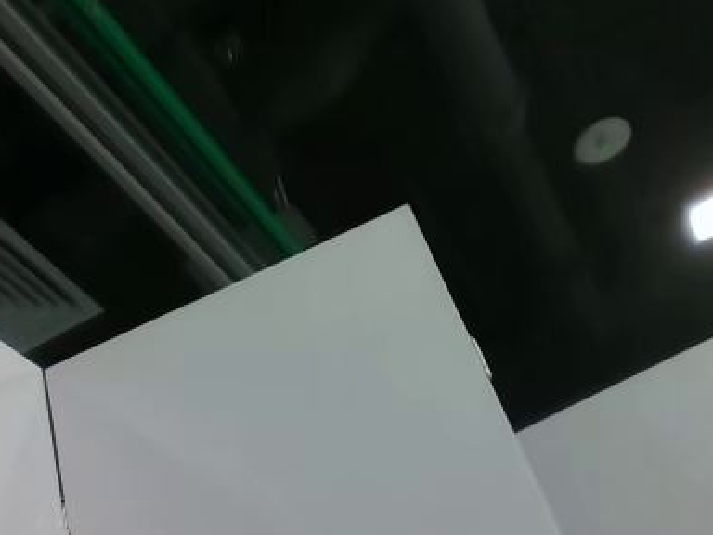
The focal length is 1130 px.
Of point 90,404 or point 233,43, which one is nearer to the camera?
point 90,404

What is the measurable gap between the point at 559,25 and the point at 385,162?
24.05 inches

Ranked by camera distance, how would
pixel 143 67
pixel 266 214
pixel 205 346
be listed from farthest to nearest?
1. pixel 266 214
2. pixel 143 67
3. pixel 205 346

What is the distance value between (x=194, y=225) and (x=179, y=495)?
1971 millimetres

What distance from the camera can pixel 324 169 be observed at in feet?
10.715

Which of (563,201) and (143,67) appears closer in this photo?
(143,67)

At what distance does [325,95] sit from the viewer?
3063mm

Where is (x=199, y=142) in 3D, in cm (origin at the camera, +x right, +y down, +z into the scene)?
(-39.3, -31.5, 281.5)

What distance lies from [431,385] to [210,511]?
0.216 meters

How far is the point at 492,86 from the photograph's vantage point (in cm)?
315.2

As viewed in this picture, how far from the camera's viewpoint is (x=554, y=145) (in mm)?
3487

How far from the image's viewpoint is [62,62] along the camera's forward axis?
242.2cm

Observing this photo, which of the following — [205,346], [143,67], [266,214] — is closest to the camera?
[205,346]

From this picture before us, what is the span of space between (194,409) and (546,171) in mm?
2706

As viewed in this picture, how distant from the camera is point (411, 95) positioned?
10.256 ft

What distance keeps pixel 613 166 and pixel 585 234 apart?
304 millimetres

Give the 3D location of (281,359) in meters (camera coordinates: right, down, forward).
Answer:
(-0.068, 0.083, 1.017)

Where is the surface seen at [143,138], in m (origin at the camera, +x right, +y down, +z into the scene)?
(-0.512, -0.312, 2.702)

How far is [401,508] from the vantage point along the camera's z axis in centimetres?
90.9

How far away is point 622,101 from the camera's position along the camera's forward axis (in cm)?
343.2

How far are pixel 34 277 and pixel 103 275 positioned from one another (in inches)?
7.34

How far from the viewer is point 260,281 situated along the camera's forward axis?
3.504 ft

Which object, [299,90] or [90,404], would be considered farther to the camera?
[299,90]
